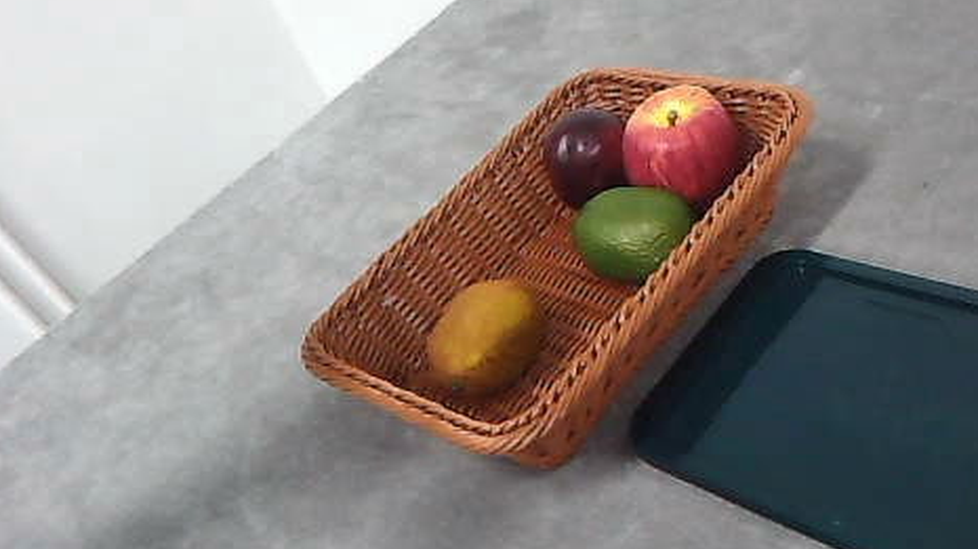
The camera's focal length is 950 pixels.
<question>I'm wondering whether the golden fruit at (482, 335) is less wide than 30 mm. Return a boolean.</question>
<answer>false</answer>
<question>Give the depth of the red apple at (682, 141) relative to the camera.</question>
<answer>536 mm</answer>
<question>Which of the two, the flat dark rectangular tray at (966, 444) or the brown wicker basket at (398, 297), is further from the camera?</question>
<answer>the brown wicker basket</answer>
